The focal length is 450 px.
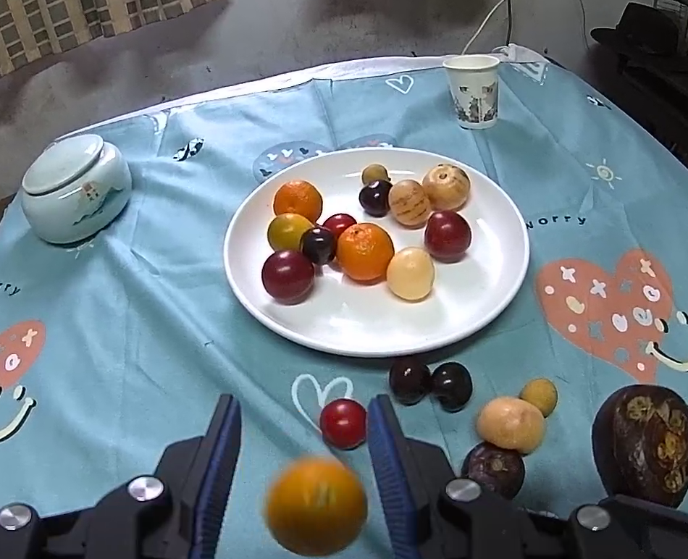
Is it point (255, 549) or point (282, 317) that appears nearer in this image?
point (255, 549)

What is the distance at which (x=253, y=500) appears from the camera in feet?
0.82

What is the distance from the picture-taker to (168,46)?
0.95m

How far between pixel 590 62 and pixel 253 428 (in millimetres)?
1488

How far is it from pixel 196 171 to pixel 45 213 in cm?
18.4

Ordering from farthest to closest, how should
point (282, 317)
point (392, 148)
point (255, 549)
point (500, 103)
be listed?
point (500, 103), point (392, 148), point (282, 317), point (255, 549)

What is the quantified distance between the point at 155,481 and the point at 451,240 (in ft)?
1.01

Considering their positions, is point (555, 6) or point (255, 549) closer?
point (255, 549)

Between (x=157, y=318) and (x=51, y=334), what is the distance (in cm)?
11.4

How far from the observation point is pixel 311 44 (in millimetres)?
1043

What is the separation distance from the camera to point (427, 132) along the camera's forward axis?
1.695 feet

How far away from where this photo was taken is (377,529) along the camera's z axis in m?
0.23

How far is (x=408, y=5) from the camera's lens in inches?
39.62

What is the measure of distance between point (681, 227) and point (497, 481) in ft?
1.15

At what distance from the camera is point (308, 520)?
9.9 cm

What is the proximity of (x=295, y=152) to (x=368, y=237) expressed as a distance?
0.22 metres

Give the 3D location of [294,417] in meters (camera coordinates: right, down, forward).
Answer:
(-0.032, 0.091, 0.283)

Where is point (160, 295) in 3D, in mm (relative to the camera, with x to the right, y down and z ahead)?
(-157, 13, 359)

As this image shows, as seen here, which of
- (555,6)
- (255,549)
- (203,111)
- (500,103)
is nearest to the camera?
(255,549)

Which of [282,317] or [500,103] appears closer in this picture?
[282,317]

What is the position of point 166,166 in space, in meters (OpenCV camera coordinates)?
(-0.215, -0.141, 0.505)

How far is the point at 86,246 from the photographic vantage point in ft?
1.40

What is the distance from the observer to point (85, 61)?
0.91 meters
